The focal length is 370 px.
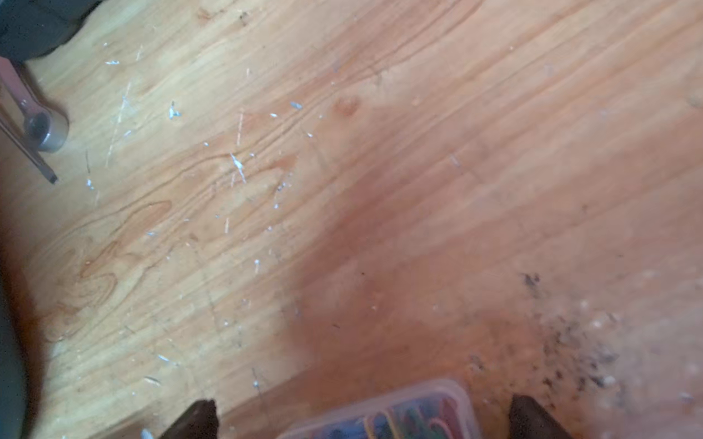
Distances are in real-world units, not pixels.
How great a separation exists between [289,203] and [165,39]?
100 mm

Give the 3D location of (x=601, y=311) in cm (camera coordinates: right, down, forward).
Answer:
(6.4, 2.2, 9.4)

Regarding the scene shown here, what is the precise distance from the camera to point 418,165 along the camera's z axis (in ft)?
0.39

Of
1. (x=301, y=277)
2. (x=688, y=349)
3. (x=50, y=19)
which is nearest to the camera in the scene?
(x=688, y=349)

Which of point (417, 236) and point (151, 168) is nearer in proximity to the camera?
point (417, 236)

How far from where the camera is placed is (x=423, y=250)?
0.371ft

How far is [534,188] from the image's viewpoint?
10.4cm

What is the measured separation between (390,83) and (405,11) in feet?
0.08

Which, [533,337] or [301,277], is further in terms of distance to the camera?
[301,277]

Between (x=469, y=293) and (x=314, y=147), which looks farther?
(x=314, y=147)

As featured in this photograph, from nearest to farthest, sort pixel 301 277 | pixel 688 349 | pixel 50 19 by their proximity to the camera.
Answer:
pixel 688 349 < pixel 301 277 < pixel 50 19

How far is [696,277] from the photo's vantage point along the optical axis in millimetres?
88

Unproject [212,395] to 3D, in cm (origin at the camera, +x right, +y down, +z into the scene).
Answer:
(-4.8, 5.7, 13.3)

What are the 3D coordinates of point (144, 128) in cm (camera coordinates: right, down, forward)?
(-9.0, -3.7, 16.5)

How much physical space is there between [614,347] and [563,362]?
0.040ft

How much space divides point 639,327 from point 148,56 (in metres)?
0.20

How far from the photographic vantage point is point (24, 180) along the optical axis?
191mm

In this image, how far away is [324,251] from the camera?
125mm

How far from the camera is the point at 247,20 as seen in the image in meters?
0.15

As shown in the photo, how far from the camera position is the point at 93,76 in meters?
0.18

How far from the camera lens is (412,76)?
12.2 cm

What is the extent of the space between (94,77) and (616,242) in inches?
8.77

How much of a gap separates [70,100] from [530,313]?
220mm
